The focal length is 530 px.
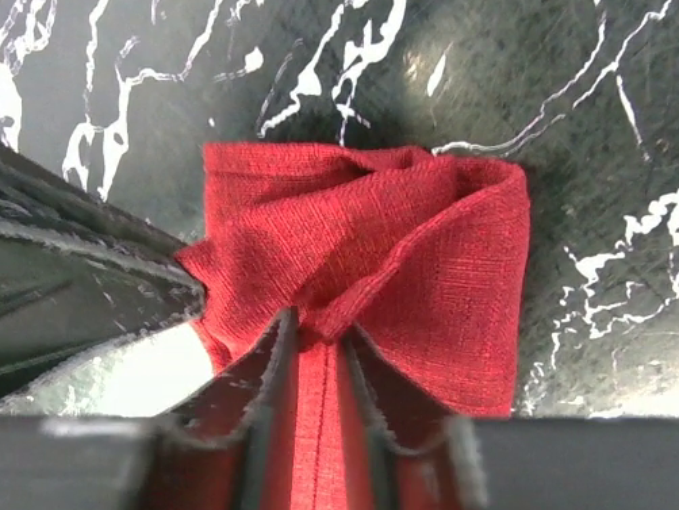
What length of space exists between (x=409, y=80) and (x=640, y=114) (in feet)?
0.196

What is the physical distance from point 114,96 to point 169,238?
0.299 feet

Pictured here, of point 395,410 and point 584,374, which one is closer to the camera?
point 395,410

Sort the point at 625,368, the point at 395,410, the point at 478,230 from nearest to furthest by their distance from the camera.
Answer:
the point at 395,410
the point at 478,230
the point at 625,368

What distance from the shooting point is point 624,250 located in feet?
0.464

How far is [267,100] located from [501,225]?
87 millimetres

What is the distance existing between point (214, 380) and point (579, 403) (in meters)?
0.112

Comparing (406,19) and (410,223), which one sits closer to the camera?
(410,223)

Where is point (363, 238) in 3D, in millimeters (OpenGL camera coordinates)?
(6, 4, -128)

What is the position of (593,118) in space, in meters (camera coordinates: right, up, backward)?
(0.065, 0.035, -0.137)

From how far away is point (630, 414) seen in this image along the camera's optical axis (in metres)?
0.151

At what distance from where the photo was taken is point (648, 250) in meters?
0.139

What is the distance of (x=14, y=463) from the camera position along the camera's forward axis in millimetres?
31

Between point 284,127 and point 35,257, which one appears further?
point 284,127

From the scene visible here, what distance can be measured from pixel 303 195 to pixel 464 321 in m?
0.051

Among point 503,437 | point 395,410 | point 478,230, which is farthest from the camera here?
point 478,230

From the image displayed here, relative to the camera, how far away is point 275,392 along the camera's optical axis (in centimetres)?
9.0

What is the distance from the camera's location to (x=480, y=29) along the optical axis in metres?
0.142

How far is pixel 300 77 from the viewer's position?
164mm

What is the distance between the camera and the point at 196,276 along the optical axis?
0.128m

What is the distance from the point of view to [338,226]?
0.127 metres

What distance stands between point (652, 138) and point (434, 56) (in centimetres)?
5.9

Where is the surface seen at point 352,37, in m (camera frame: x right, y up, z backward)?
(0.004, 0.064, -0.156)
